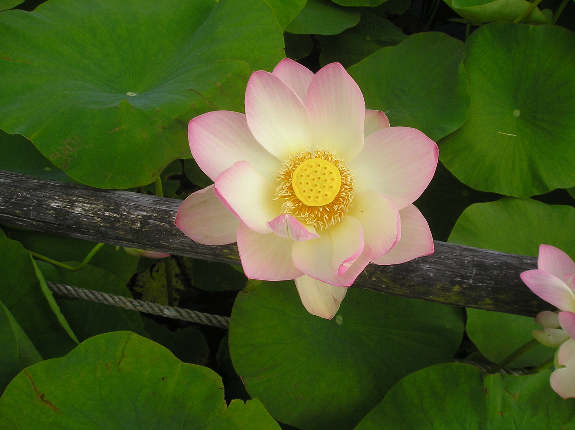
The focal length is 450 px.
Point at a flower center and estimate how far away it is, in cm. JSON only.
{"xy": [315, 188], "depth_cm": 32.9}
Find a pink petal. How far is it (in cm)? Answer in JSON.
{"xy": [336, 112], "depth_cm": 33.1}
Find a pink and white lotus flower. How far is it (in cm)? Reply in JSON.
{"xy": [309, 182], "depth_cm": 33.1}
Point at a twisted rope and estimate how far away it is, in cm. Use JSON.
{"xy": [139, 304], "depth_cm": 45.6}
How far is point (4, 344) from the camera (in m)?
0.354
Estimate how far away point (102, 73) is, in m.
0.440
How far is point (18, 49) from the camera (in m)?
0.423
